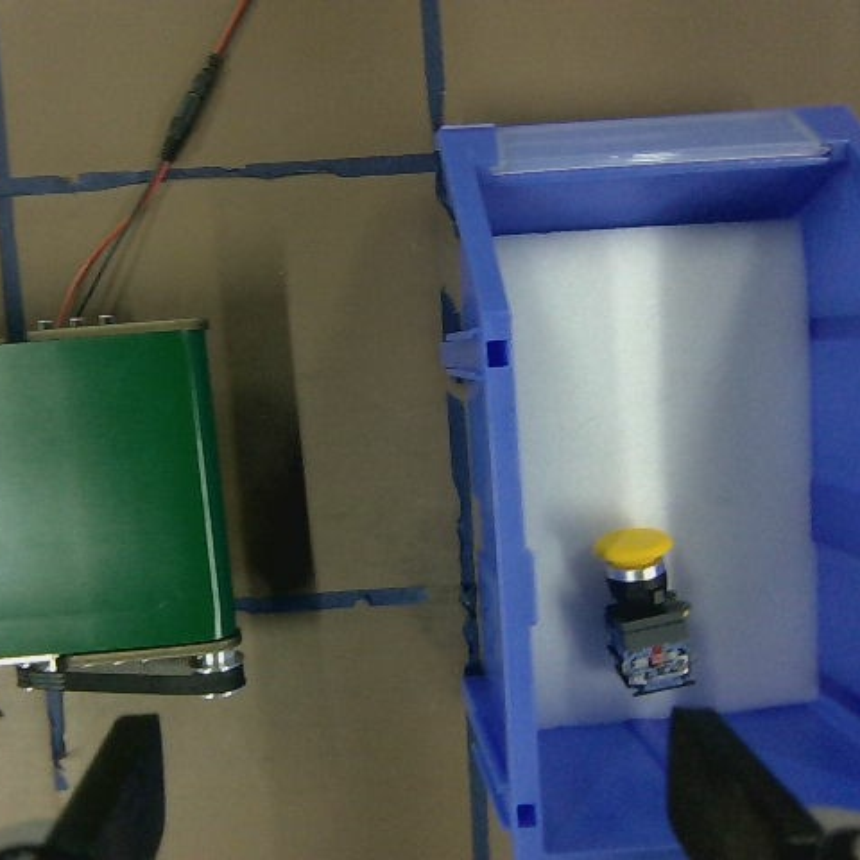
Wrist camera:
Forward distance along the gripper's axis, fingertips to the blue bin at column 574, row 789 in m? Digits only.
0.223
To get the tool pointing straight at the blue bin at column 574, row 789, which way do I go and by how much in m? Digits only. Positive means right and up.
(+0.094, -0.139)
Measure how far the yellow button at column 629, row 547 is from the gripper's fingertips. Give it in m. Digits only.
0.284
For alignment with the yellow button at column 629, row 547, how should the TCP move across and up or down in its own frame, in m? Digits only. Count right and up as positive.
(+0.127, -0.029)
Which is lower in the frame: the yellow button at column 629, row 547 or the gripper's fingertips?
the gripper's fingertips
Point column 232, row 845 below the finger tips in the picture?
yes
